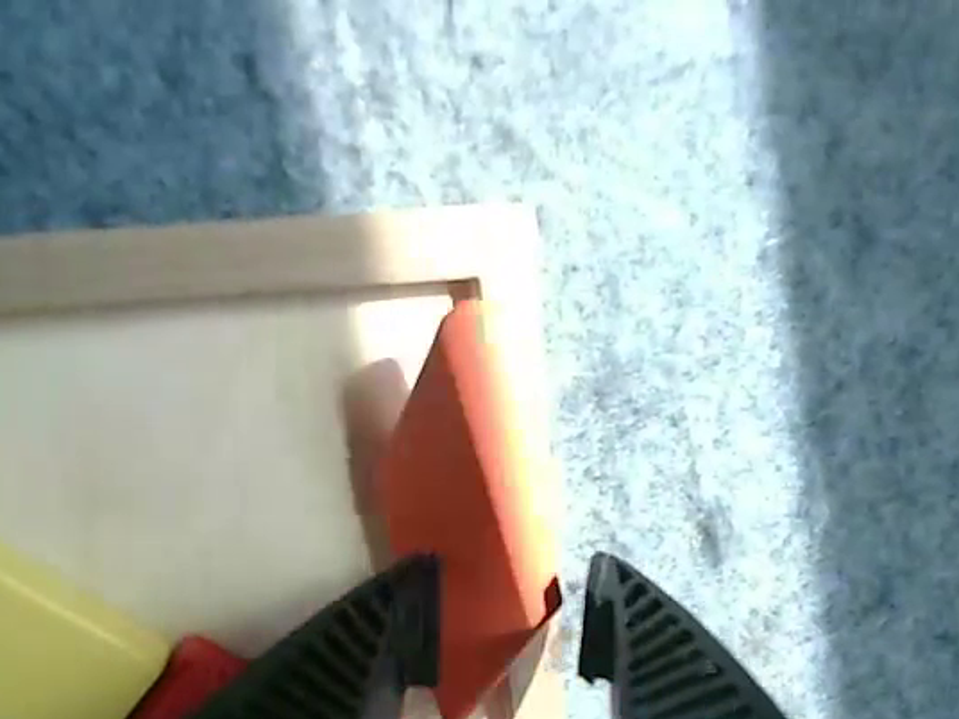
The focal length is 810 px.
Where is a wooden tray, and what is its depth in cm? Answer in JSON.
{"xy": [127, 403], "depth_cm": 11.7}
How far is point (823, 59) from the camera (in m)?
0.141
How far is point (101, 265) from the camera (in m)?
0.108
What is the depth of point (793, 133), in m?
0.142
